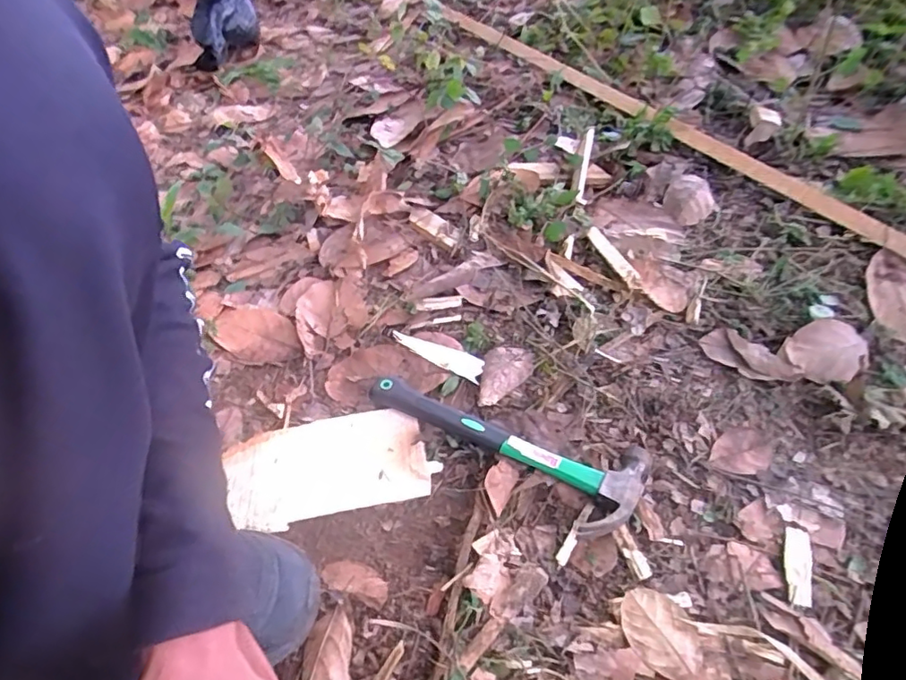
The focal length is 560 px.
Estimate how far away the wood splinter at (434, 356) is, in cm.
60.1
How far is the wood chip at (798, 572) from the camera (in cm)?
44.5
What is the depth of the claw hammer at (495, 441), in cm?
52.8
